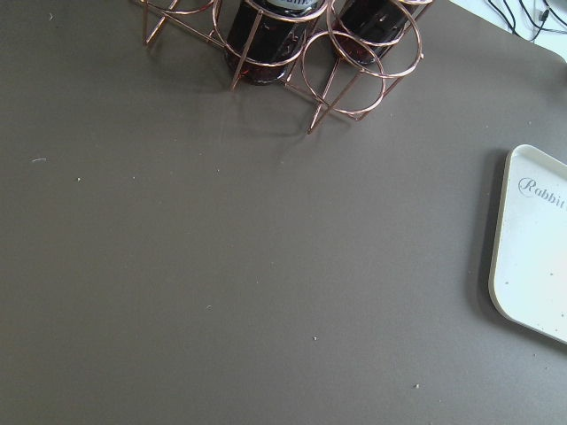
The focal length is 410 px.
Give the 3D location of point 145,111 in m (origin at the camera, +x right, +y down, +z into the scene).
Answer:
(-0.125, -0.094, 0.374)

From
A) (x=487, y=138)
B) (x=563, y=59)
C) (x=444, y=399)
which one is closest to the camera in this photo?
(x=444, y=399)

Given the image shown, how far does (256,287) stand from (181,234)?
81mm

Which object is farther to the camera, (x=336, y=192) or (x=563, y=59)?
(x=563, y=59)

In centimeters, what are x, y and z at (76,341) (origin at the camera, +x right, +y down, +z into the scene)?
(-15.6, 9.5, 31.0)

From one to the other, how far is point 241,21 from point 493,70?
363 mm

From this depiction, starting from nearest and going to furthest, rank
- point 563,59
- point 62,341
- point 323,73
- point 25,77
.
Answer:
point 62,341
point 25,77
point 323,73
point 563,59

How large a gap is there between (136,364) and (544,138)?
1.798 feet

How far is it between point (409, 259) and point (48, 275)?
1.076 ft

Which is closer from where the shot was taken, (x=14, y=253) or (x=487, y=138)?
(x=14, y=253)

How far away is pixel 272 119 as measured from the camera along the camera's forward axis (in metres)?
0.414

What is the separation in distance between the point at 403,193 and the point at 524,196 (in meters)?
0.172

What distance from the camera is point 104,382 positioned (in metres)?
0.310

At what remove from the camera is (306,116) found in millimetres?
428

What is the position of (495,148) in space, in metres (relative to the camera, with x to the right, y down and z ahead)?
(0.259, -0.082, 0.503)

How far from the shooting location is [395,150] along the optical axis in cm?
45.3

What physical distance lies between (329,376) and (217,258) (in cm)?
14.4

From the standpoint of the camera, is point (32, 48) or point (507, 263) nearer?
point (32, 48)

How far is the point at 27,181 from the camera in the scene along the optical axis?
0.328 m

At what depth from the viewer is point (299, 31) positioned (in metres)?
0.347

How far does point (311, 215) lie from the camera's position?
401 mm

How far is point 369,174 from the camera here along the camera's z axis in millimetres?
434

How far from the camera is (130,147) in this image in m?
0.361
